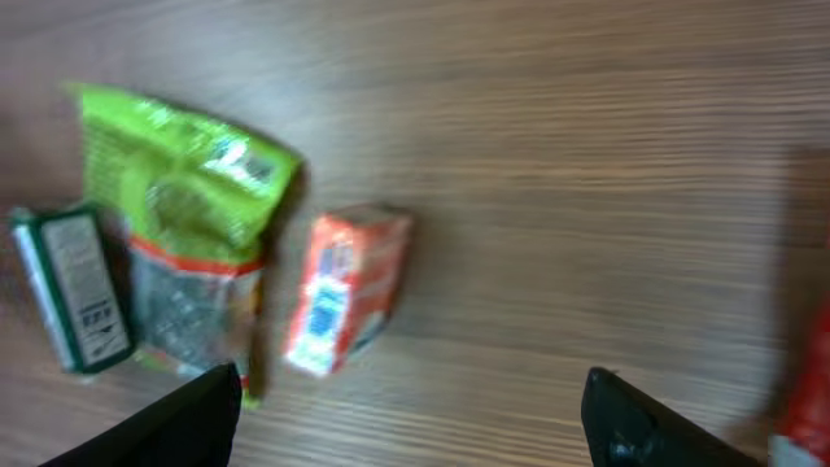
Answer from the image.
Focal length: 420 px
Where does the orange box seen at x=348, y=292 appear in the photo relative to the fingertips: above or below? In the photo, the orange box seen at x=348, y=292 is above the fingertips.
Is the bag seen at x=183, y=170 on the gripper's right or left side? Measured against the claw, the bag seen at x=183, y=170 lies left.
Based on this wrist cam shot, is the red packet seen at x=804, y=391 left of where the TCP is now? no
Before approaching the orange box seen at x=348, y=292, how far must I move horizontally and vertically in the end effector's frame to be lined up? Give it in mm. The sideways and vertical offset from the gripper's axis to the orange box seen at x=348, y=292 is 27 mm left and 27 mm down.
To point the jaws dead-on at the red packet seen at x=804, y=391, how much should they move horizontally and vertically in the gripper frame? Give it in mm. In the end effector's frame, pointing the fingers straight at the red packet seen at x=804, y=391 calls for a shift of 171 mm right and 67 mm down.
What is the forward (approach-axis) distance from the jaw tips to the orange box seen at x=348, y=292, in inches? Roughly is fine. The fingertips would draw level with the orange box seen at x=348, y=292 after a forward move of 3 in.
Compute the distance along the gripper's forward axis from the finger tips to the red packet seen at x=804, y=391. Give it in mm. Depth-wise, along the approach, the red packet seen at x=804, y=391 lies in front of the fingers by 66 mm.
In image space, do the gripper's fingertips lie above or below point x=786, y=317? In the photo, the gripper's fingertips are below point x=786, y=317.
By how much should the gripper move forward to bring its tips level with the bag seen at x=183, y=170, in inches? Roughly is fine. The forward offset of the bag seen at x=183, y=170 from the gripper's fingertips along the tool axis is 6 in.
